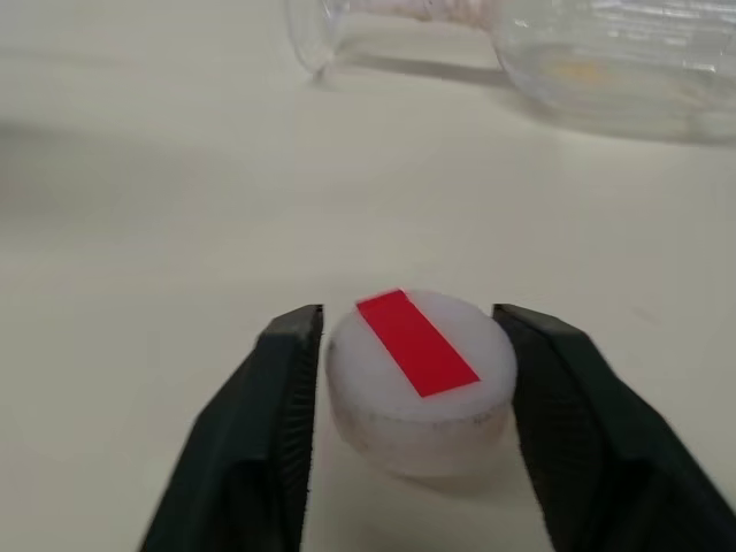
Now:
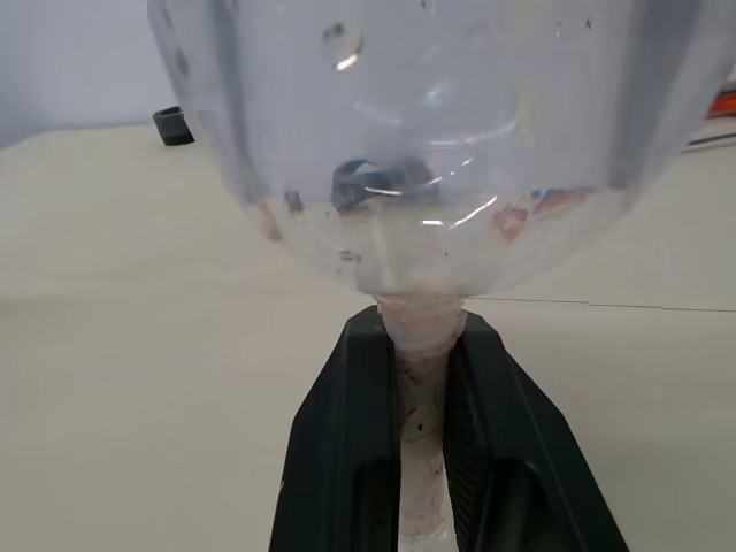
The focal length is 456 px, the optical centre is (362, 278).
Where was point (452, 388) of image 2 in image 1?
on the gripper
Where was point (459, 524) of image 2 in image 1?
on the gripper
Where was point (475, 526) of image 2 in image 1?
on the gripper
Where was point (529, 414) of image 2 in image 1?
on the gripper
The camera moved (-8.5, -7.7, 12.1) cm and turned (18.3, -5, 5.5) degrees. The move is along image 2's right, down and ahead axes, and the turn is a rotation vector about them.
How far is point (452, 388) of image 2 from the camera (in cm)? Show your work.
Match in image 1: it moves with the camera, so can't triangulate
Depth ~ 7.6 cm
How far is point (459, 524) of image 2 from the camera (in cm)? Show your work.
Match in image 1: it moves with the camera, so can't triangulate
Depth ~ 6.8 cm
